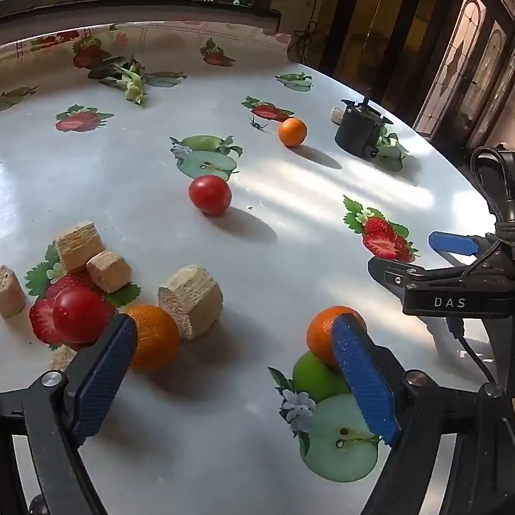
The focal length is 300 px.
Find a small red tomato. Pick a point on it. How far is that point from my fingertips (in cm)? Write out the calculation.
Where the fingertips would meet: at (232, 315), depth: about 13.1 cm
Small red tomato: at (209, 193), depth: about 23.0 cm
Ahead = object depth - fingertip depth = 23.0 - 13.1 = 9.9 cm
Right of the fingertips: about -1.8 cm
Down from the fingertips: about -6.9 cm
Distance = sqrt(ahead^2 + right^2 + down^2) = sqrt(9.9^2 + (-1.8)^2 + (-6.9)^2) = 12.2 cm
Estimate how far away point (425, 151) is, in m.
0.358
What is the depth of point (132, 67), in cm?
40.3
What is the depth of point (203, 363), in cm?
16.5
